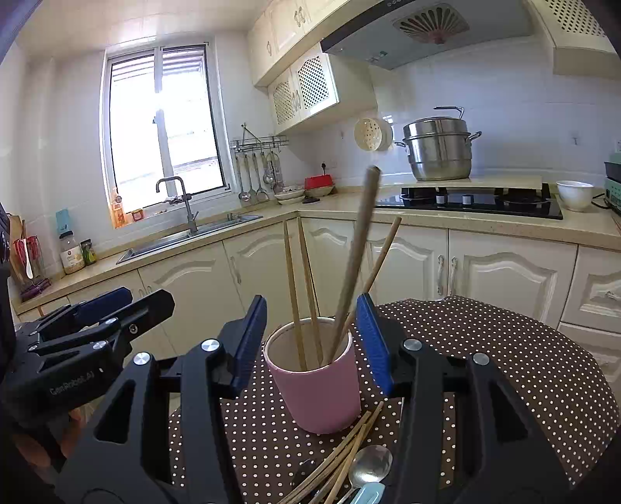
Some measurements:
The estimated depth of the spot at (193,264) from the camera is 96 cm.
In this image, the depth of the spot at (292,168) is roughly 178 cm.
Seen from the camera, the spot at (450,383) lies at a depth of 7 cm.
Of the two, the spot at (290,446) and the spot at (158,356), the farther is the spot at (158,356).
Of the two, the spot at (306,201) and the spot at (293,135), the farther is the spot at (293,135).
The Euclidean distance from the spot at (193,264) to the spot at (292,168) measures 112 cm.
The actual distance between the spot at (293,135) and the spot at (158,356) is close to 171 cm.
